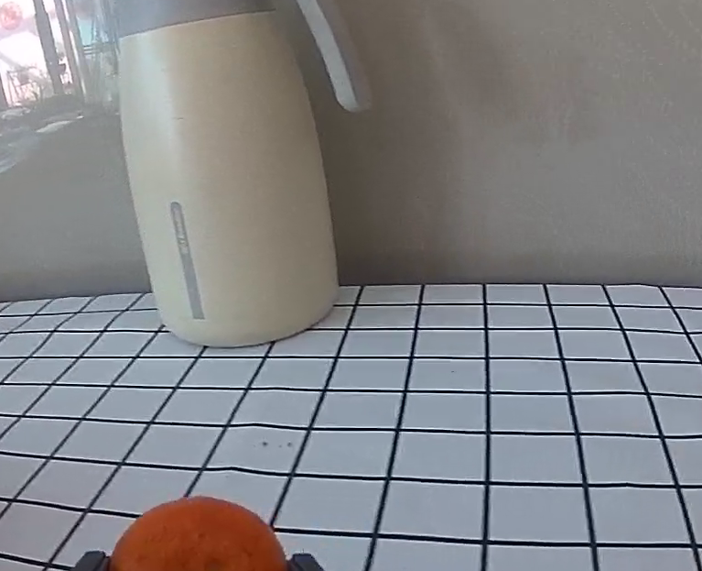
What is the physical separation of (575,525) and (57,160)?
51.9 centimetres

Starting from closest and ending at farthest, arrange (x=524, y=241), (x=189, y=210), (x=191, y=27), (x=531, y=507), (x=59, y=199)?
1. (x=531, y=507)
2. (x=191, y=27)
3. (x=189, y=210)
4. (x=524, y=241)
5. (x=59, y=199)

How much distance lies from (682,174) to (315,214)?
0.955ft

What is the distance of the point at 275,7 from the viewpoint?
0.424 meters

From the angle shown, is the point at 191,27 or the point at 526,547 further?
the point at 191,27

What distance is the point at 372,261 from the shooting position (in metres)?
0.558

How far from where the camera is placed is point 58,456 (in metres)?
0.346

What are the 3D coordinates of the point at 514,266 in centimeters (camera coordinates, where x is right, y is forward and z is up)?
(13.2, 53.9, 1.8)

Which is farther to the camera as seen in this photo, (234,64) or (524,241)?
(524,241)

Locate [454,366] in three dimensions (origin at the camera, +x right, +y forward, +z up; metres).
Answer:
(0.063, 0.407, -0.046)

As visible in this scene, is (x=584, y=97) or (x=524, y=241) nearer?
(x=584, y=97)

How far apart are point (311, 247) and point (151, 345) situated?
134 mm

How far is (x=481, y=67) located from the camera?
0.492 m

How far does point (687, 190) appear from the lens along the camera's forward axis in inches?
19.37

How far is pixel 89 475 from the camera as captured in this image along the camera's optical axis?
0.329 metres

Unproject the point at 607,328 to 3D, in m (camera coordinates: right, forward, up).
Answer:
(0.173, 0.436, -0.022)

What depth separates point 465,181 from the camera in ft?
1.721

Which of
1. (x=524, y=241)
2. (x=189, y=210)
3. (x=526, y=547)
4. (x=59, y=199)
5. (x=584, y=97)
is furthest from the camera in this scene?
(x=59, y=199)

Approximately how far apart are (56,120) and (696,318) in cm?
54.1

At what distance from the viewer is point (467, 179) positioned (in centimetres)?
52.4

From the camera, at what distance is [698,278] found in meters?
0.511

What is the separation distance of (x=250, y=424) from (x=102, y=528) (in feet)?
0.339

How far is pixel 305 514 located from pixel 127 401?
0.161m
